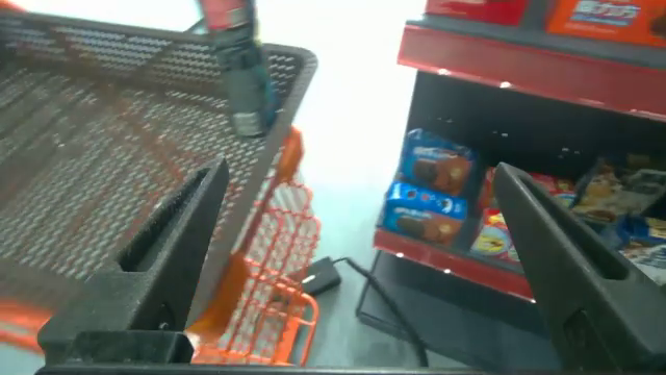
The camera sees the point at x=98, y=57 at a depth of 380mm.
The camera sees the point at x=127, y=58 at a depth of 371mm.
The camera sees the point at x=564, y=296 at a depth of 88mm.
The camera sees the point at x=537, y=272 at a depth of 100mm.
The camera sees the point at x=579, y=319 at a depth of 82mm.
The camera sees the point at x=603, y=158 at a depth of 432mm.
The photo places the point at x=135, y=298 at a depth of 72mm.
